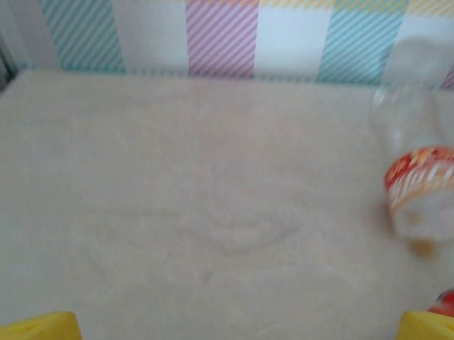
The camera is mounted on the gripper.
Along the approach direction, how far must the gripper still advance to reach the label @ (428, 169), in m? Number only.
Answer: 0.159
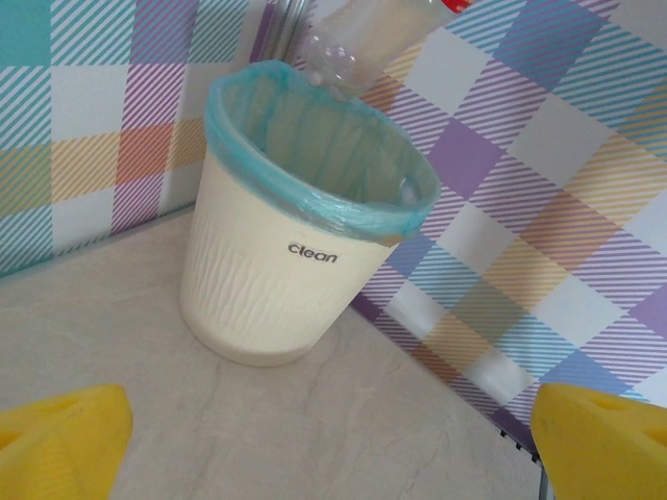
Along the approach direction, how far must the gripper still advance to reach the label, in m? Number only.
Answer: 0.288
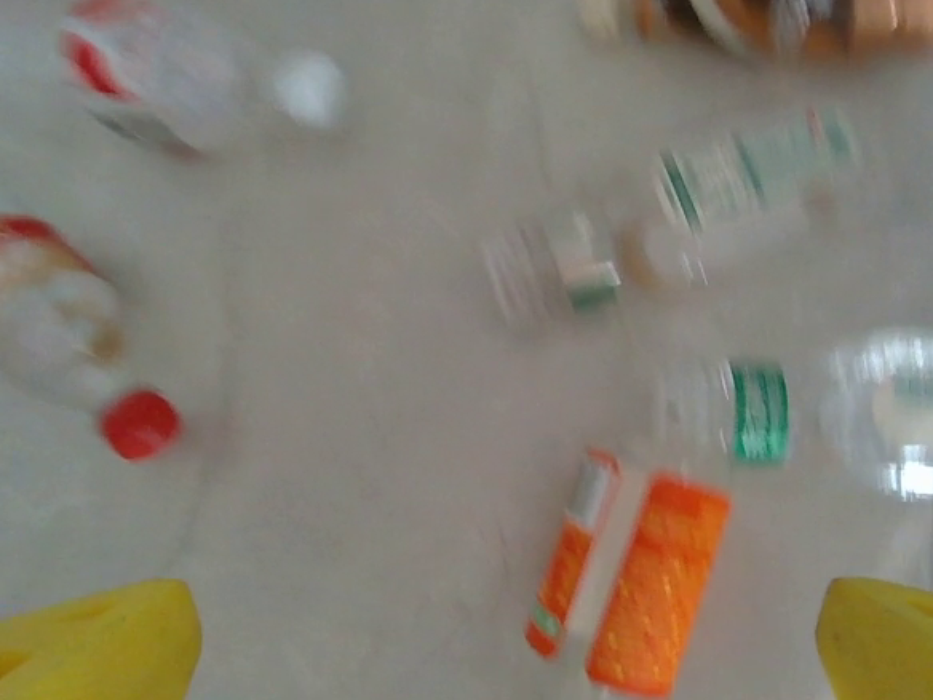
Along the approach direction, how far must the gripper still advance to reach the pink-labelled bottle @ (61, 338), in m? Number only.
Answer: 0.190
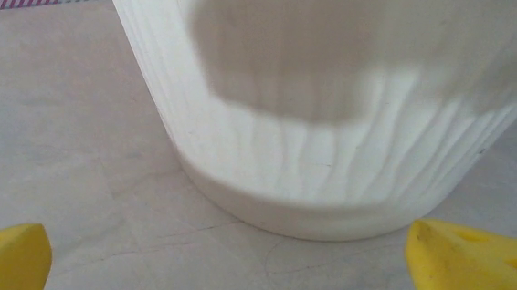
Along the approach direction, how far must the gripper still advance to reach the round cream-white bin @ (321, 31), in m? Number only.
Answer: 0.035
